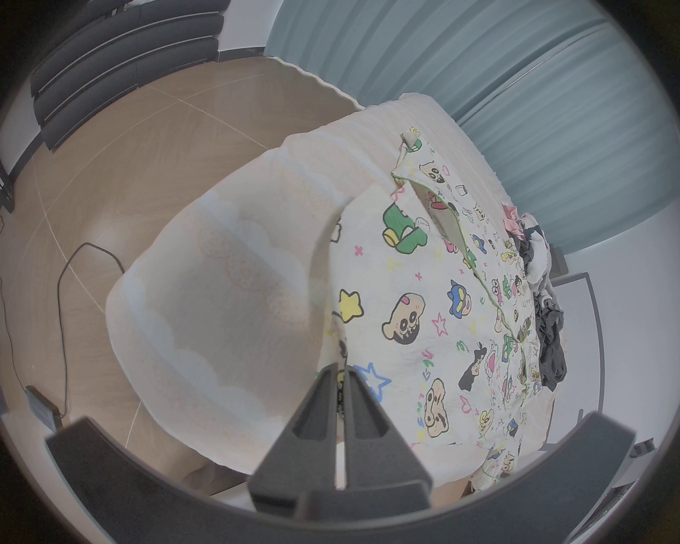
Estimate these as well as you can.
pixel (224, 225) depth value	4 inches
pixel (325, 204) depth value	6 inches
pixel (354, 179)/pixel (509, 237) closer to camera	Pixel (354, 179)
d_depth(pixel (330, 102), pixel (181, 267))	36 inches
